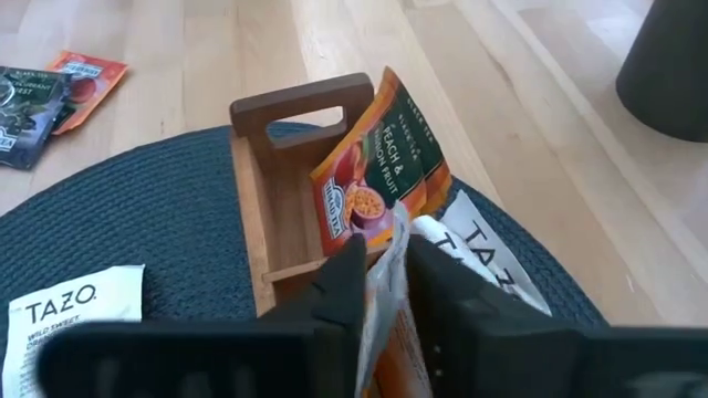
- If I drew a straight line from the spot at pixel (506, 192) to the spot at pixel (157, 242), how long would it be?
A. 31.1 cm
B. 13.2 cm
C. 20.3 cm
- C
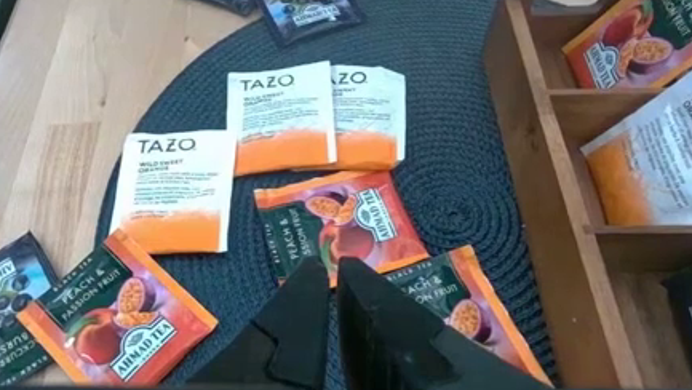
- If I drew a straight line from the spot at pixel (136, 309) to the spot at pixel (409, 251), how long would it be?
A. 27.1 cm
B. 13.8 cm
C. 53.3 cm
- B
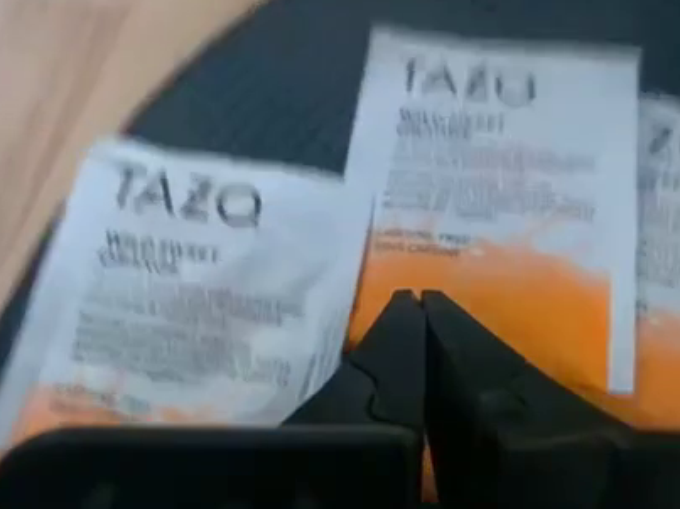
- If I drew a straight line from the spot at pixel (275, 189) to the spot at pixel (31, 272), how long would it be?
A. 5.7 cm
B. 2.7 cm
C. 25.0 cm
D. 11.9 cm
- A
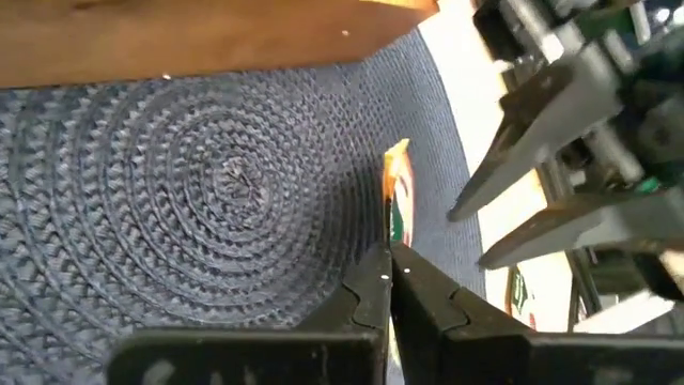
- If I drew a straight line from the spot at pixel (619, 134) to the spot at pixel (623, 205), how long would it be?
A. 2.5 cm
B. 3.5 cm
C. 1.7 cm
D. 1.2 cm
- B
